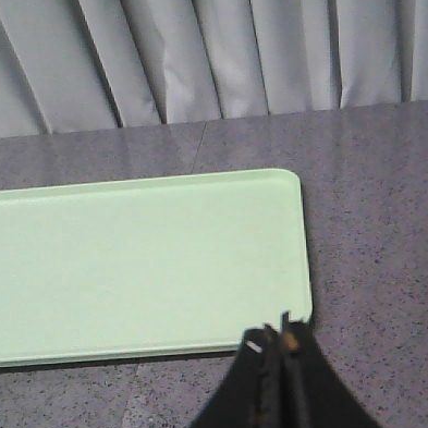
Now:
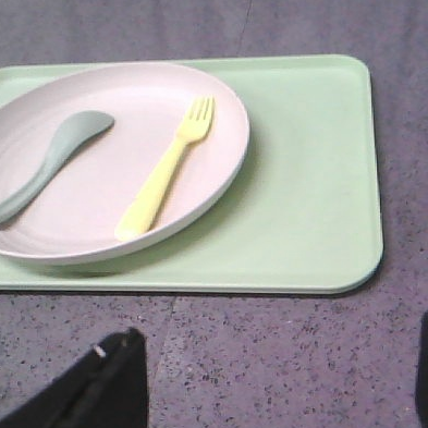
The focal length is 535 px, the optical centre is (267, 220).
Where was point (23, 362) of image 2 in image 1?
[1, 427]
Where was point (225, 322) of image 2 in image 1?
[182, 380]
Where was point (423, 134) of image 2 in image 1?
[344, 224]
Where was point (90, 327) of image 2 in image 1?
[63, 394]
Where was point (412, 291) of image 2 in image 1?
[338, 342]
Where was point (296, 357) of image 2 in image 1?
hidden
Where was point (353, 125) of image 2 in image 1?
[288, 220]
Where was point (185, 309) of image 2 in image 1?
[147, 373]
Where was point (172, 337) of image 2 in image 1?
[135, 395]
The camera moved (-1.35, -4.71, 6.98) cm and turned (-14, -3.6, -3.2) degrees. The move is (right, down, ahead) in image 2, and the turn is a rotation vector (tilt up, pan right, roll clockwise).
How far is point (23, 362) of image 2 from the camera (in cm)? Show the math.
Same point in image 1: (1, 427)
Lens distortion: small
Without the rotation = (1, 427) rotated by (14, 3.6, 3.2) degrees = (49, 271)
Shift in y = 271 - 362 = -91 px
Pixels from centre = 271 - 220 = 51 px
Depth = (focal length * move down - pixels from centre * move ahead) / shift = (535 * (-4.71) - 51 * 6.98) / (-91) = (-2519.85 - 355.98) / (-91) = -2875.83 / (-91) = 31.6 cm
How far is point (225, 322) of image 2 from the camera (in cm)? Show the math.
Same point in image 1: (182, 380)
Lens distortion: small
Without the rotation = (182, 380) rotated by (14, 3.6, 3.2) degrees = (214, 240)
Shift in y = 240 - 322 = -82 px
Pixels from centre = 240 - 220 = 20 px
Depth = (focal length * move down - pixels from centre * move ahead) / shift = (535 * (-4.71) - 20 * 6.98) / (-82) = (-2519.85 - 139.6) / (-82) = -2659.45 / (-82) = 32.4 cm
